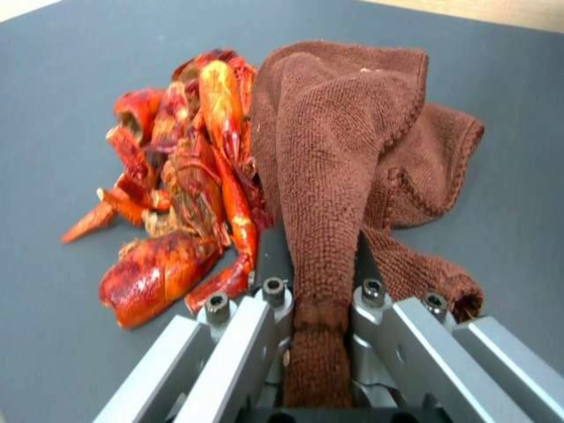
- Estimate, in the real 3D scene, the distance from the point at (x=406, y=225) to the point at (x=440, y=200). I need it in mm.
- 21 mm
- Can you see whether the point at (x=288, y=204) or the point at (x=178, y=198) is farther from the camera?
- The point at (x=178, y=198)
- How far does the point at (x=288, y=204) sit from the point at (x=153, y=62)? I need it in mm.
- 248 mm
